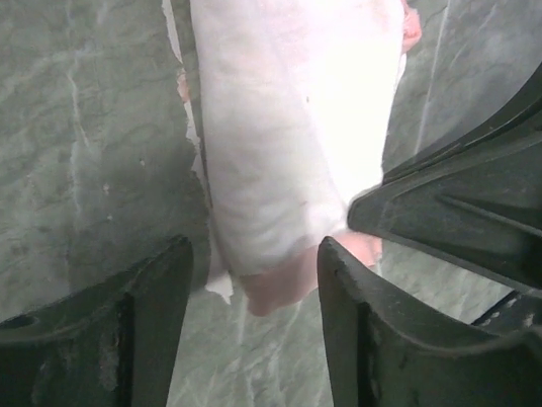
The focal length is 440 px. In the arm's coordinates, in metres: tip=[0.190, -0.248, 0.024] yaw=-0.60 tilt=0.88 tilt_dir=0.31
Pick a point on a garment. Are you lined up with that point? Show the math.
Garment: at (299, 13)
Going straight down, the gripper lands at: (240, 237)
Offset right in the image ≈ 0.018 m
Offset up in the image ≈ 0.075 m
Image right, in the arm's axes = (cos(yaw), sin(yaw)) = (cos(-0.60), sin(-0.60)) = (0.825, -0.565)
Image up, in the arm's axes = (-sin(yaw), cos(yaw)) = (0.565, 0.825)
Move = offset right × image right + offset up × image up = 0.018 × (0.825, -0.565) + 0.075 × (0.565, 0.825) = (0.057, 0.052) m
Target = tip + move = (0.190, -0.248) + (0.057, 0.052) = (0.247, -0.196) m
Length of the move = √(0.057² + 0.052²) = 0.077 m
Lined up (within 0.02 m)? 0.077 ≥ 0.02, so no
